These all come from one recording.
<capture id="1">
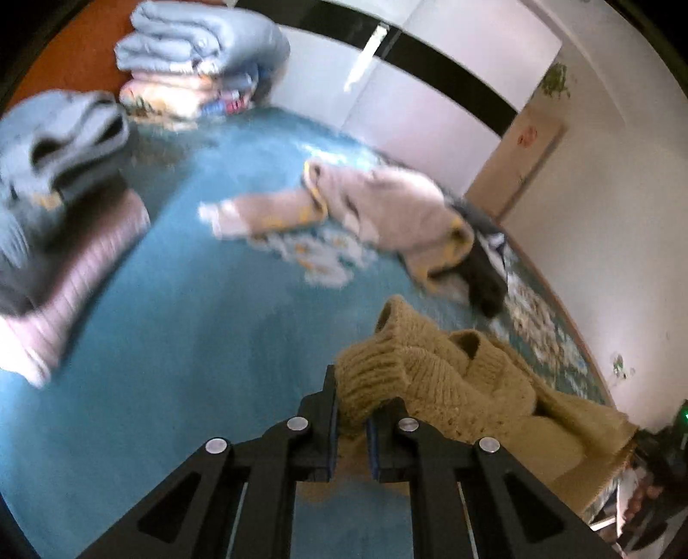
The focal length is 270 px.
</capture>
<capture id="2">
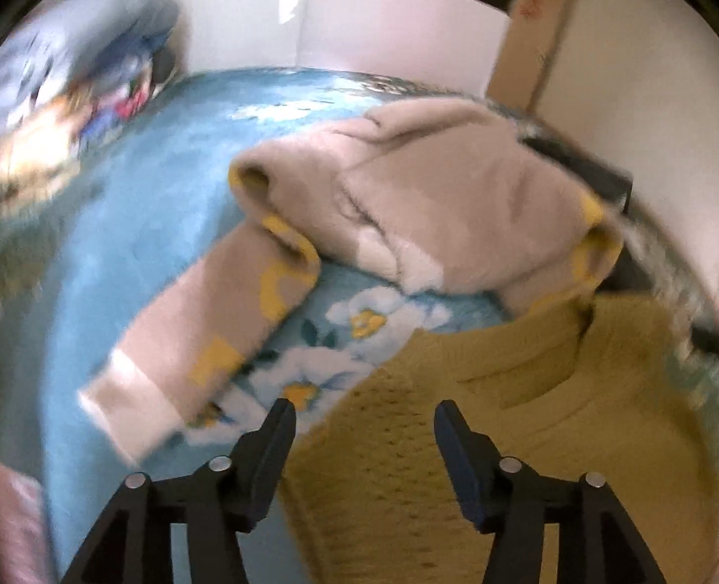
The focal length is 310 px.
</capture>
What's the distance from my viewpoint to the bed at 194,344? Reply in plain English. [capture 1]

About 204 mm.

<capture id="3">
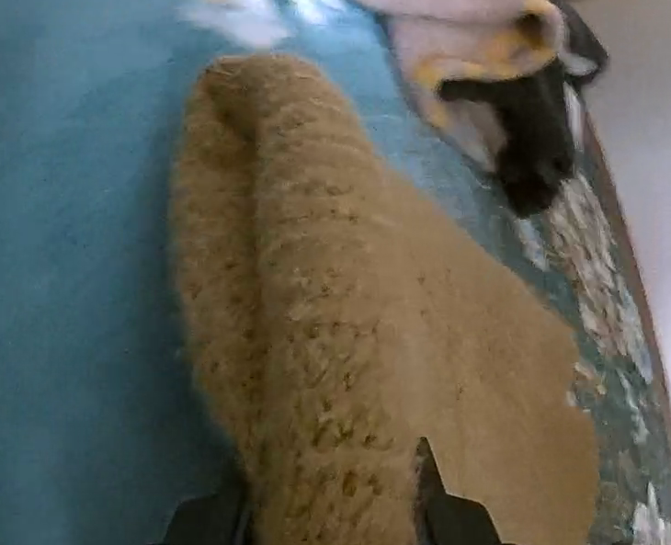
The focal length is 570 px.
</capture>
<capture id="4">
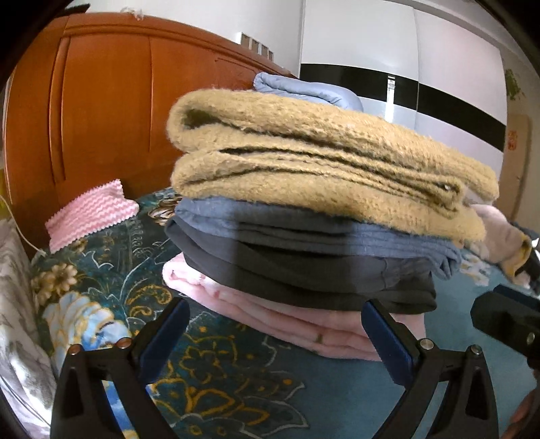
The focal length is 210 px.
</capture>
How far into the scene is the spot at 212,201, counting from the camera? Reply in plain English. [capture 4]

Somewhere near 144 mm.

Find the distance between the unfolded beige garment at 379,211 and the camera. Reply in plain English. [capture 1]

Looks like 474 mm.

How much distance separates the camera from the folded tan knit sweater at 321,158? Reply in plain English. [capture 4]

116 mm or so.

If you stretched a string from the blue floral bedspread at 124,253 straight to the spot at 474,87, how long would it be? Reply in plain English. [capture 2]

They're about 1729 mm apart.

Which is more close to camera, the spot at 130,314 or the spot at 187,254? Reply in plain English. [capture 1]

That's the spot at 130,314.

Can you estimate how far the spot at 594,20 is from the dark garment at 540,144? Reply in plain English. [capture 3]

Around 2592 mm, point to point.

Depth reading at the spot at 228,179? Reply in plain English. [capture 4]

Looks like 131 mm.

